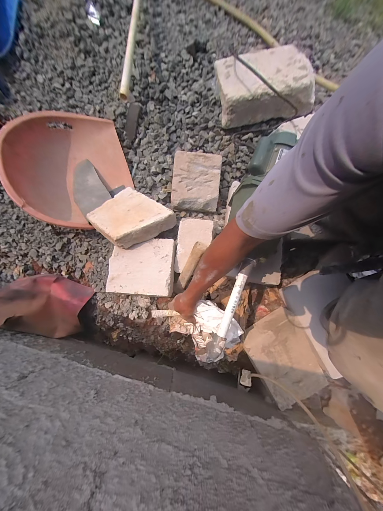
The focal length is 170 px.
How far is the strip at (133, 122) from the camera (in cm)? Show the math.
Endpoints: (136, 102), (129, 141)
Real size ≈ 16.1 cm
Size in the image = √((136 − 129)² + (141 − 102)²) = 40 px
Distance from the camera = focal length × real size ÷ size in the image = 170 × 16.1 ÷ 40 = 68.4 cm
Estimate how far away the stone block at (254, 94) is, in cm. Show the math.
Endpoints: (219, 93), (314, 77)
Real size ≈ 33.7 cm
Size in the image = √((314 − 219)² + (93 − 77)²) = 96 px
Distance from the camera = focal length × real size ÷ size in the image = 170 × 33.7 ÷ 96 = 59.7 cm
